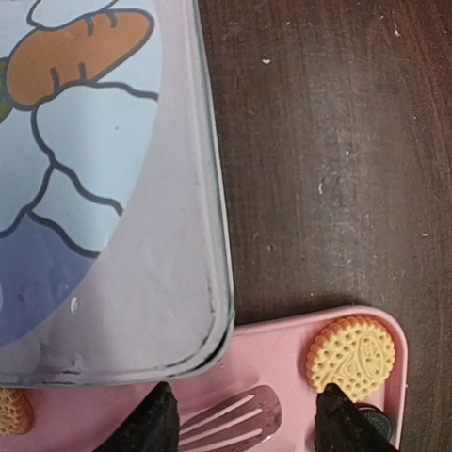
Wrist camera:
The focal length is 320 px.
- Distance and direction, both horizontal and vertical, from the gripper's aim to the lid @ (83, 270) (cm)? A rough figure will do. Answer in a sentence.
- The horizontal and vertical correction to target the lid @ (83, 270) is 4 cm to the left and 5 cm up.
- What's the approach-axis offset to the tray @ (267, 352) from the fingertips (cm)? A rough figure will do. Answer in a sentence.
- Moving straight along its axis, the tool tip reaches the level of the tray @ (267, 352) after 5 cm.
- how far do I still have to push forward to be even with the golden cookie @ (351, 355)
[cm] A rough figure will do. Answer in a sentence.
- The forward offset of the golden cookie @ (351, 355) from the gripper's fingertips along the gripper's axis is 4 cm.
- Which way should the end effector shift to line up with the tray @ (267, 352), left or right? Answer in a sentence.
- Relative to my fingers, the tray @ (267, 352) is on my right.
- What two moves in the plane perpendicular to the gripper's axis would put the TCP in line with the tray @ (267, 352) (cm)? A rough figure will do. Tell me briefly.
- Move 1 cm to the right and 3 cm down.
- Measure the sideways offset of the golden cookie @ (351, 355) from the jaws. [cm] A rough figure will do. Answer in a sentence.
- For the fingers to line up with the golden cookie @ (351, 355), the hand should shift 5 cm to the right.
